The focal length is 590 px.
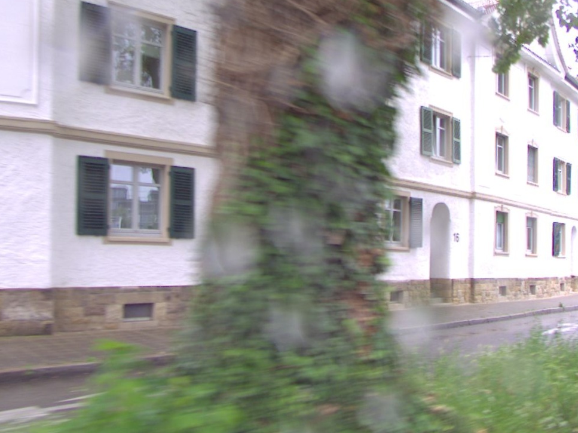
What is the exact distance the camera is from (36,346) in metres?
9.72

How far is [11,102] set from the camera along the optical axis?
35.9ft

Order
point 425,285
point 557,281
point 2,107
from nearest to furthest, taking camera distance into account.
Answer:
1. point 2,107
2. point 425,285
3. point 557,281

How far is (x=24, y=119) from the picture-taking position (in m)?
10.9

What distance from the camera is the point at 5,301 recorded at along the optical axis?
1057 centimetres

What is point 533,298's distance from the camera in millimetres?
24130

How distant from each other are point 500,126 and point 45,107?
17.3 meters

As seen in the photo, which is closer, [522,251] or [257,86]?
[257,86]

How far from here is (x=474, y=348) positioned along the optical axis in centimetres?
1098

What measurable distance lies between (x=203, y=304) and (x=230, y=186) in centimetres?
60

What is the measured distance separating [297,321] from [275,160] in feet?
36.8

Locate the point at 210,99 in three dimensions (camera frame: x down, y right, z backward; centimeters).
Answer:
(-57, -40, -306)

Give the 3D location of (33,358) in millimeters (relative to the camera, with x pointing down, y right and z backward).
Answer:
(1989, -3734, -8548)

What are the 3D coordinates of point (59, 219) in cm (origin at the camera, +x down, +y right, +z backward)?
(6, -443, -1146)

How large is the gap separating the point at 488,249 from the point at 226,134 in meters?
20.3

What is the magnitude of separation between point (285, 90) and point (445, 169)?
18061 millimetres

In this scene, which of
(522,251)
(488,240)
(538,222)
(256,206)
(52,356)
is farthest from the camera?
(538,222)

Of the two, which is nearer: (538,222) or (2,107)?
(2,107)

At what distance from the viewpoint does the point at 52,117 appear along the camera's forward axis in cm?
1145

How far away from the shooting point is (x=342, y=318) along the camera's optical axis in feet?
47.6

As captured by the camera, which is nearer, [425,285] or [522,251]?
[425,285]

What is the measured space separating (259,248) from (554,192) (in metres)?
27.7

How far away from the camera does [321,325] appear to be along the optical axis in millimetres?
12970
